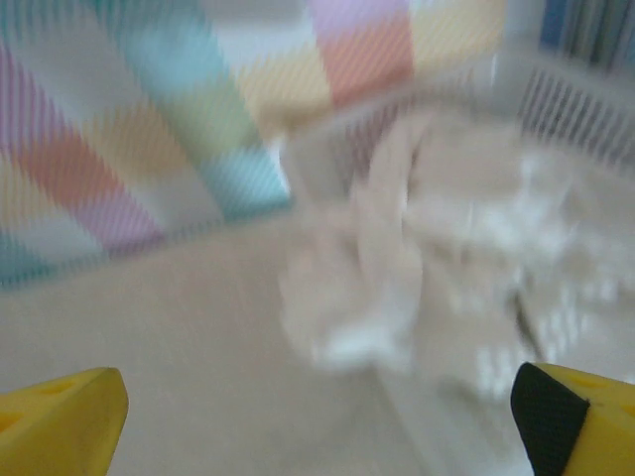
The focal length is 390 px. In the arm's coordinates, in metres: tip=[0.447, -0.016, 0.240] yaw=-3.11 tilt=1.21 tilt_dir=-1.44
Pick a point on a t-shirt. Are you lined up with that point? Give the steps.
T-shirt: pixel (397, 248)
Going straight down, the gripper lands: below the picture
Error right in the picture ≈ 0.025 m
Error up in the picture ≈ 0.139 m
Picture right, in the arm's axes = (cos(yaw), sin(yaw)) = (cos(-3.11), sin(-3.11)) = (-1.000, -0.032)
Picture up, in the arm's axes = (-sin(yaw), cos(yaw)) = (0.032, -1.000)
Move = error right × picture right + error up × picture up = 0.025 × (-1.000, -0.032) + 0.139 × (0.032, -1.000) = (-0.021, -0.140) m
Goal = tip + move = (0.447, -0.016) + (-0.021, -0.140) = (0.426, -0.156) m
Distance to move = √((-0.021)² + (-0.140)²) = 0.142 m
Lined up (within 0.02 m)? 0.142 ≥ 0.02, so no
